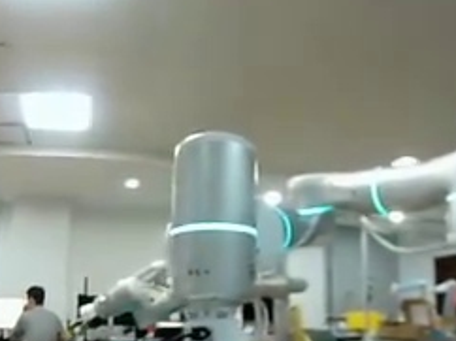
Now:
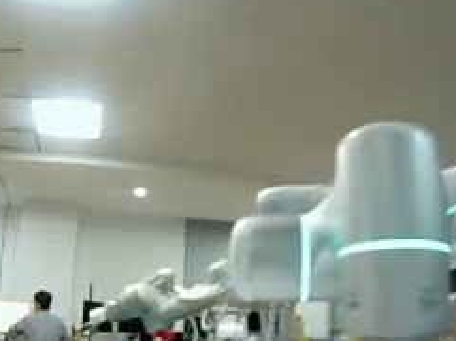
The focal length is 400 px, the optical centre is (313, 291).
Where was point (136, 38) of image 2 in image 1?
[124, 28]
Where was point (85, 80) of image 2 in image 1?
[74, 72]
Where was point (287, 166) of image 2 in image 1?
[280, 153]
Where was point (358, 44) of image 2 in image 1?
[351, 29]
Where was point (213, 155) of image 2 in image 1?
hidden
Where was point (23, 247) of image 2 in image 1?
[16, 243]
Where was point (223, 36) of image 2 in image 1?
[212, 23]
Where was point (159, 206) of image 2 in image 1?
[151, 196]
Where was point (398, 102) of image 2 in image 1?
[393, 88]
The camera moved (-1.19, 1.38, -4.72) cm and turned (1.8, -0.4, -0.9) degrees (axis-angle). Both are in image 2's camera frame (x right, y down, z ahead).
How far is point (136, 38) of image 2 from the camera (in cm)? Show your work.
Same point in image 1: (124, 28)
Lens distortion: too large to triangulate
Depth by eye ≈ 187.8 cm
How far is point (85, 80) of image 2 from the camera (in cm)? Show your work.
Same point in image 1: (74, 72)
Lens distortion: too large to triangulate
Depth by eye ≈ 219.7 cm
